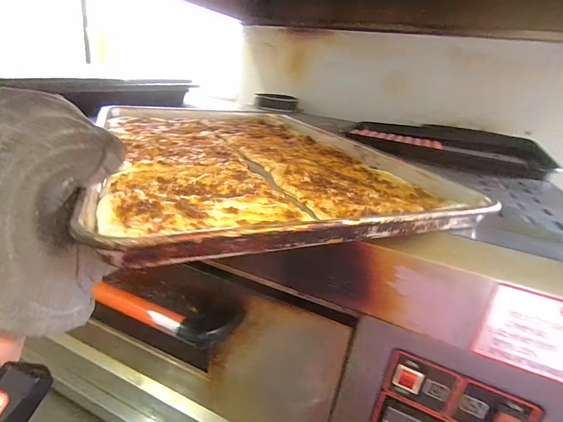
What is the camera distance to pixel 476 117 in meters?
1.095

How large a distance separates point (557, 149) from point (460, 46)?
16.16 inches

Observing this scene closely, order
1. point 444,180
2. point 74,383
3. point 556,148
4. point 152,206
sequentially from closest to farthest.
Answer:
point 152,206, point 444,180, point 74,383, point 556,148

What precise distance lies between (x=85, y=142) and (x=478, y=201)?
394mm

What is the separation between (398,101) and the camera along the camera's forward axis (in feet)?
3.903

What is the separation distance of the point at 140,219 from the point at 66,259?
62 millimetres

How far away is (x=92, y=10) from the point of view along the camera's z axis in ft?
5.601

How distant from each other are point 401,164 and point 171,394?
2.131ft

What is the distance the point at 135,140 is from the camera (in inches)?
19.50

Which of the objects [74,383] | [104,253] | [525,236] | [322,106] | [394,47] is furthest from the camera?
[322,106]

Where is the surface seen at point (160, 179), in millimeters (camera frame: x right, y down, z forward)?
(-135, -35, 369)

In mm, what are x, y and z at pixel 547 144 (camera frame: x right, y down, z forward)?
(775, -195, 1019)

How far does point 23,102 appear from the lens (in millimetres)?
244

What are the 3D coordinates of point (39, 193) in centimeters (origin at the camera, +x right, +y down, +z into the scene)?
(-17.1, -1.2, 22.9)

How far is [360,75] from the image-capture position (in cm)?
119.4

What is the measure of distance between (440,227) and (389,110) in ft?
3.180

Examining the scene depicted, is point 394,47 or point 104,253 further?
point 394,47

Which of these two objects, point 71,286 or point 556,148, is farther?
point 556,148

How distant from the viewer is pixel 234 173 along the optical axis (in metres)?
0.403

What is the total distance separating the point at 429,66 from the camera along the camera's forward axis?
3.640ft

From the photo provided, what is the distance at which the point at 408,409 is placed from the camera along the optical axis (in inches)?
16.58

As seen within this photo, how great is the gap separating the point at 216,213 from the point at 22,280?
15.3 cm

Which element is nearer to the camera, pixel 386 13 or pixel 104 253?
pixel 104 253
